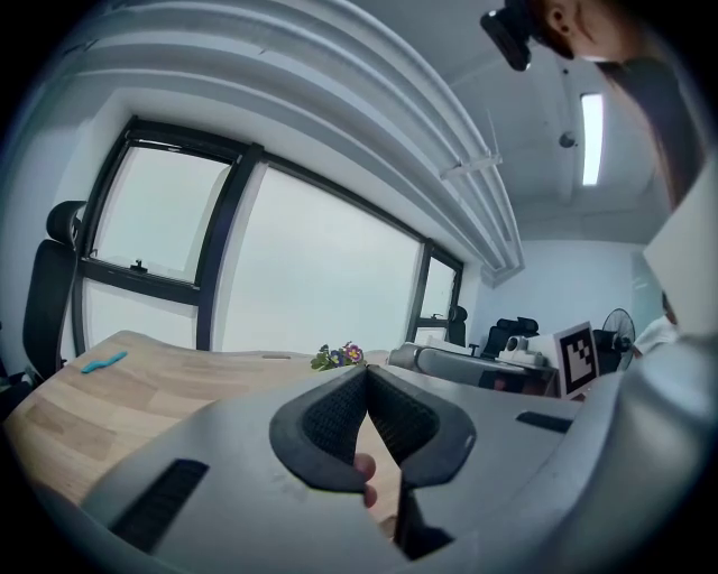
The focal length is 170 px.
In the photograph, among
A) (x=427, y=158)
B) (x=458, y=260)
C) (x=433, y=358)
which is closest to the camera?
(x=433, y=358)

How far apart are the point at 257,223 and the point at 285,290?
0.445 metres

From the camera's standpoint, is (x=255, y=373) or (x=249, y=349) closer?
(x=255, y=373)

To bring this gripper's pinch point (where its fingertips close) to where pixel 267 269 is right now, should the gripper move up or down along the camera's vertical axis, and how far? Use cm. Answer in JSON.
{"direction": "up", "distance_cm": 14.5}

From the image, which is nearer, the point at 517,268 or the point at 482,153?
the point at 482,153

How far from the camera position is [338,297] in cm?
122.7

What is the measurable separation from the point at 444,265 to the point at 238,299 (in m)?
2.094

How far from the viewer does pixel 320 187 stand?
1.055 m

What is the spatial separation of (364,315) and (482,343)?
7.998 feet

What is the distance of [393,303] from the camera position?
1554mm

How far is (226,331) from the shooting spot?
2.707ft

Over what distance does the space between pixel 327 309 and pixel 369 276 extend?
0.440 m

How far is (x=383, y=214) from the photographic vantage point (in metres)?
1.323

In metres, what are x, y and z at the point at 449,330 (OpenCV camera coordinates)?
(0.750, 0.388, 1.322)

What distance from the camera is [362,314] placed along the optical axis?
1.368 m

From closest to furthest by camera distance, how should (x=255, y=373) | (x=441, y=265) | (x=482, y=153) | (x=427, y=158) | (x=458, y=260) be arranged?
(x=255, y=373)
(x=482, y=153)
(x=427, y=158)
(x=441, y=265)
(x=458, y=260)

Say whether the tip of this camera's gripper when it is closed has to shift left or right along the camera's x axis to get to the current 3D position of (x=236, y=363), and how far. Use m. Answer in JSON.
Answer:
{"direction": "left", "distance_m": 0.452}

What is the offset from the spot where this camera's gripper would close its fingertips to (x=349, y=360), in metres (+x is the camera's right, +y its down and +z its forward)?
(-0.048, 0.209, 0.445)

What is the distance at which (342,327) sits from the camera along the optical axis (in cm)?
127.1

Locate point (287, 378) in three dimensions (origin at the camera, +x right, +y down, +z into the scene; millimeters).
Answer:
(-254, 325, 517)

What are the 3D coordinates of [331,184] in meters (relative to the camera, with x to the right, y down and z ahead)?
(-0.202, -0.687, 1.049)

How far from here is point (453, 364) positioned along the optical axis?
134 millimetres

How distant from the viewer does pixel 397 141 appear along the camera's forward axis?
838mm

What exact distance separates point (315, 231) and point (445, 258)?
5.115 feet

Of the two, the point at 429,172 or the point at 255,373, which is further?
the point at 429,172

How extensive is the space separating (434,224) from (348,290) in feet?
3.014

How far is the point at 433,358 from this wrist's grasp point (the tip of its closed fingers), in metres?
0.076
